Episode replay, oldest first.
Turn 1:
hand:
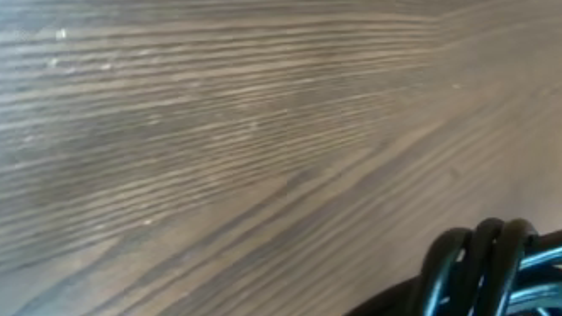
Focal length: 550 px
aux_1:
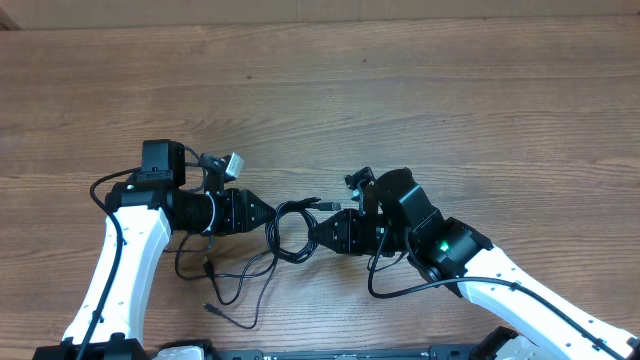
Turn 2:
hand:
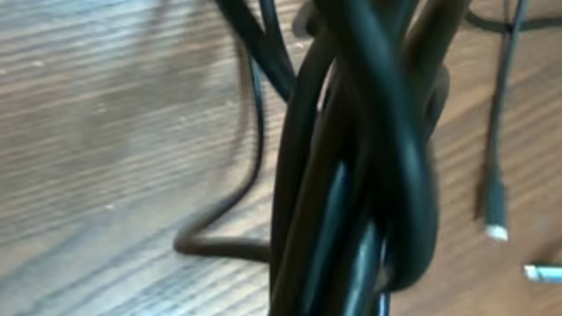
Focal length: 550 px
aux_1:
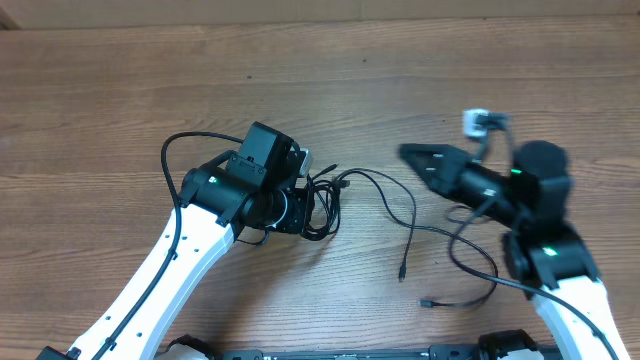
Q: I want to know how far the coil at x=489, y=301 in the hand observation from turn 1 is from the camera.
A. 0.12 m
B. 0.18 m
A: A.
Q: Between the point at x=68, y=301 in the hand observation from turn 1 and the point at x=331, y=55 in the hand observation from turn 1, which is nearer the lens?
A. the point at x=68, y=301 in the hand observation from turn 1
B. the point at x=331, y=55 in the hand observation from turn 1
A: A.
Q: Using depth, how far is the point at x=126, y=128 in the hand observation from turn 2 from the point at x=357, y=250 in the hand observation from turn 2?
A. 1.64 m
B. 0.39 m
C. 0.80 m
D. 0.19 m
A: D.
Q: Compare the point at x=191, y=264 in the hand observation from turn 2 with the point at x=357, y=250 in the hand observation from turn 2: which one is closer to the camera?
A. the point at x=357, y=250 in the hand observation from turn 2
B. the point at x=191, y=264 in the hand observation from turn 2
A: A.
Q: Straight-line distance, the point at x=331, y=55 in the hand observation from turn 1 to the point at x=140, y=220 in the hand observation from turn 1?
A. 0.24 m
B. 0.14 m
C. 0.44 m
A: B.
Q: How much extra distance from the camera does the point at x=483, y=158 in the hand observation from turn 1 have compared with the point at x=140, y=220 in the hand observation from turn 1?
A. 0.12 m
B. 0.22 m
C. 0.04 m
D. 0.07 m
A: B.
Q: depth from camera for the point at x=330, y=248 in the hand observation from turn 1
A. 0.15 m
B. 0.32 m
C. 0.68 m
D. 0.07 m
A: B.
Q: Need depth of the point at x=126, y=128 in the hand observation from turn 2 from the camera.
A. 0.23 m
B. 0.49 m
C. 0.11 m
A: A.
